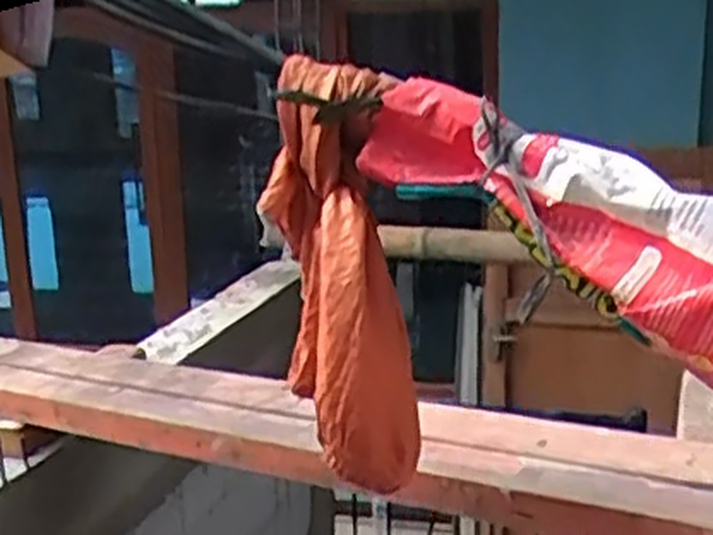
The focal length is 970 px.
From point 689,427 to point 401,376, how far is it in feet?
1.907

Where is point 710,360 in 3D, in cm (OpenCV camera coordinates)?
(30.6, 8.1, 84.8)

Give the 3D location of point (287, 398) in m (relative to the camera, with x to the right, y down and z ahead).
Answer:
(-0.102, 0.193, 1.430)

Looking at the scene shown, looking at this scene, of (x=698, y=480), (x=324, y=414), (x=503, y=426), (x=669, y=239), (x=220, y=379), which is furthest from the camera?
(x=220, y=379)

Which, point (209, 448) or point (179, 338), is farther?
point (179, 338)

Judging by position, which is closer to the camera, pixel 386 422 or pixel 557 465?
pixel 386 422

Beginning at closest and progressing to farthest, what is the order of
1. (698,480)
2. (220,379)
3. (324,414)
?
(324,414), (698,480), (220,379)

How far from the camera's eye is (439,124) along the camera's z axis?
0.923 meters

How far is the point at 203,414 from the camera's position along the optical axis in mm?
1418

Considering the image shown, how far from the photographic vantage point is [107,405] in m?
1.480

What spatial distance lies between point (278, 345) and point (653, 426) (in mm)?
1070

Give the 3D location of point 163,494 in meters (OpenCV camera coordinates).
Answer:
(-0.395, 0.465, 1.989)

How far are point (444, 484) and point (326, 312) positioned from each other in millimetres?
334

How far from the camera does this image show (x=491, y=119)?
92.1cm

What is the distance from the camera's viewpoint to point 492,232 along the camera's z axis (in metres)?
2.693

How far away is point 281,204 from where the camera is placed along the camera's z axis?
3.353 feet

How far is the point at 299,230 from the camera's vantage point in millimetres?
1041

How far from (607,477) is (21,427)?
937mm

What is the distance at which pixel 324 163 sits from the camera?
97.1cm

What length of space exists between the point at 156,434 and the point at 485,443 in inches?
19.30

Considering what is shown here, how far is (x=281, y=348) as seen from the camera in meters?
2.153

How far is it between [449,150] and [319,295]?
0.198 meters

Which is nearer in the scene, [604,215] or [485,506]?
[604,215]
